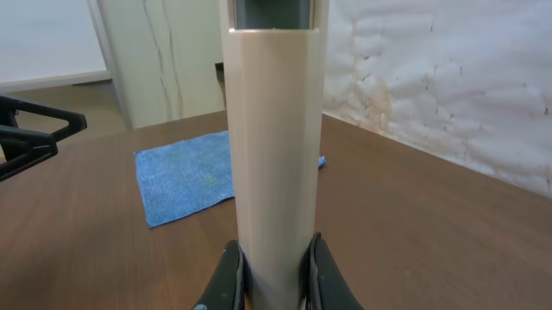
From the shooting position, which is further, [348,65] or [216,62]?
[216,62]

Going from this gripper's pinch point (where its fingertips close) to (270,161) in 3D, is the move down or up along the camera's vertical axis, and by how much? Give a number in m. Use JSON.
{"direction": "up", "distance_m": 0.029}

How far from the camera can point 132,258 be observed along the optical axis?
34.0cm

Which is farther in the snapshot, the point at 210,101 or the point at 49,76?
the point at 210,101

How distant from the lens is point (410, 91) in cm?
53.4

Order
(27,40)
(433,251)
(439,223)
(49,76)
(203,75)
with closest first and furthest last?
(433,251) → (439,223) → (27,40) → (49,76) → (203,75)

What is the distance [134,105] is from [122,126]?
0.120m

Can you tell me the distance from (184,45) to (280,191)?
1.580m

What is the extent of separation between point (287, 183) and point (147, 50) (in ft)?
4.996

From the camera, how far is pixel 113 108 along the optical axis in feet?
4.394

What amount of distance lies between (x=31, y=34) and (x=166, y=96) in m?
0.569

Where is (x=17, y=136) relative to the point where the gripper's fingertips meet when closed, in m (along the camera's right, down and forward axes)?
(-0.171, -0.044, 0.087)

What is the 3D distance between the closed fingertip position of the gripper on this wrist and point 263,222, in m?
0.027

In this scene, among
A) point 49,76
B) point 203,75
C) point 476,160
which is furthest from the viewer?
point 203,75

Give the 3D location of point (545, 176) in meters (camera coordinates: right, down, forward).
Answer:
(0.369, 0.027, 0.382)

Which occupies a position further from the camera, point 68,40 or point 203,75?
point 203,75

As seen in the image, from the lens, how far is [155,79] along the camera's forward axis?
1.428 meters

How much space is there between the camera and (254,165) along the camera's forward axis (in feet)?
0.231

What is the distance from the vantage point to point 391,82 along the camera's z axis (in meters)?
0.568

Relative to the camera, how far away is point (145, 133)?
74.9cm

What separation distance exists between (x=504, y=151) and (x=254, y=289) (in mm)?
484

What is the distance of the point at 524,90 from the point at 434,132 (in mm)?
146

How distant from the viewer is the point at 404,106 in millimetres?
553

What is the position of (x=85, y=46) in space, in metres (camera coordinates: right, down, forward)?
(-0.790, -0.462, 1.174)

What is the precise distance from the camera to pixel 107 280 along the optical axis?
313 millimetres

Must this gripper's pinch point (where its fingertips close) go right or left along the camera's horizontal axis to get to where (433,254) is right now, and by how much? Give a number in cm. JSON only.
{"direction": "right", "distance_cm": 17.6}

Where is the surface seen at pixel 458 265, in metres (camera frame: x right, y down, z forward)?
(0.193, 0.114, 0.295)
